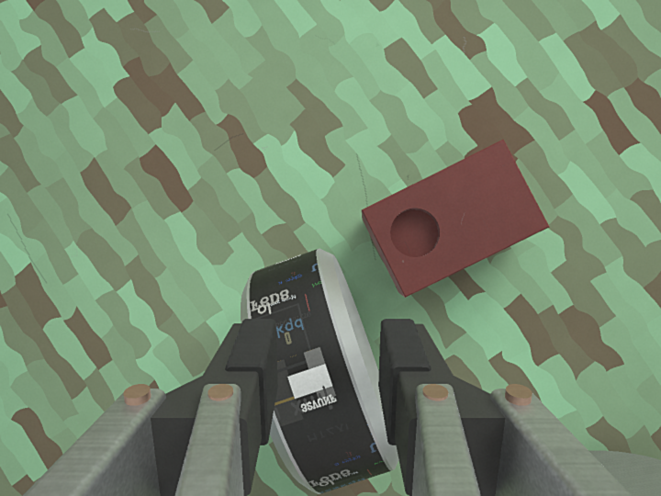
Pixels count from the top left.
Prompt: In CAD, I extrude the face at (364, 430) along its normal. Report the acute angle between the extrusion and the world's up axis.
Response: 21°

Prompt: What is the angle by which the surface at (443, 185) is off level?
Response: 0°

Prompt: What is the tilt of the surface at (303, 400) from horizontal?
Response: 0°

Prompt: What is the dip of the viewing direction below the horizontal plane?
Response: 85°

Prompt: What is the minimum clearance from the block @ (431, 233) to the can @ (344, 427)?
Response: 1.7 centimeters

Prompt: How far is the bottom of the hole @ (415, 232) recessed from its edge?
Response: 0.5 centimeters

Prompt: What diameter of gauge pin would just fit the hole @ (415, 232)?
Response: 1.9 centimeters

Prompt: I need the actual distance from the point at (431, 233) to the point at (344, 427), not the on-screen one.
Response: 8.5 centimeters

